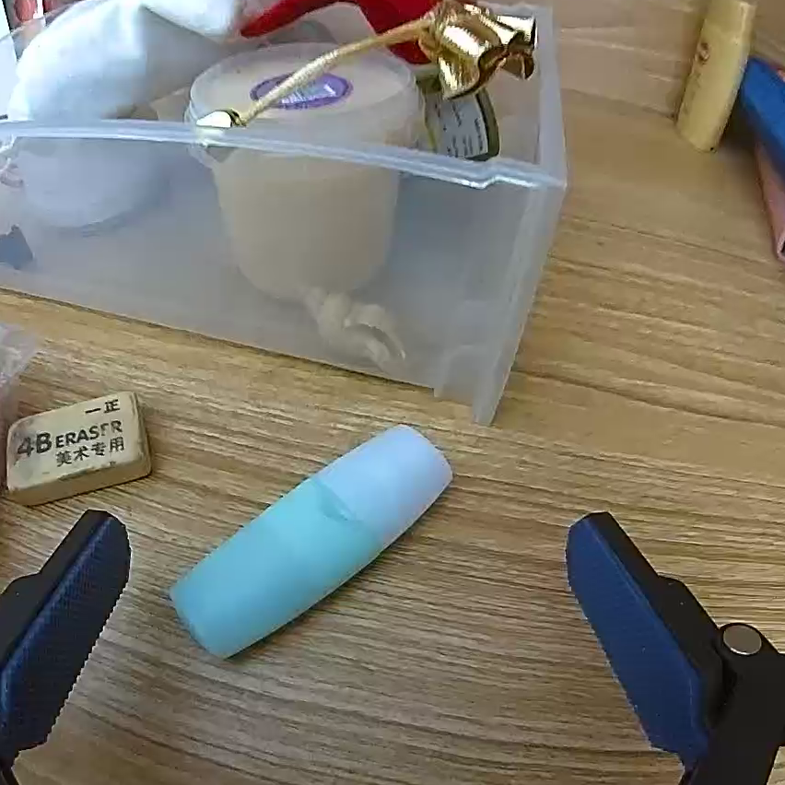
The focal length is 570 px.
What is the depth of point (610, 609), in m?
0.085
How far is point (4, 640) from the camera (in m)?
0.062
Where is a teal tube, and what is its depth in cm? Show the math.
Pixel: (311, 536)
Edges: (281, 498), (346, 583)
Span in pixels = sqrt((346 - 281)^2 + (583 - 498)^2) = 107 px
Actual span: about 2.4 cm
Distance = focal length * actual span / span in pixels = 570 * 2.4 / 107 = 12.8 cm
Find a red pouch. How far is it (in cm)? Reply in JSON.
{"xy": [395, 9], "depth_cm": 13.7}
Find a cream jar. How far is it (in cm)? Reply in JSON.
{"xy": [307, 168], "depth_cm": 11.2}
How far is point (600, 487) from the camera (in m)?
0.141
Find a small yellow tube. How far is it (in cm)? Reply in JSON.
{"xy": [713, 67], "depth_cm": 24.0}
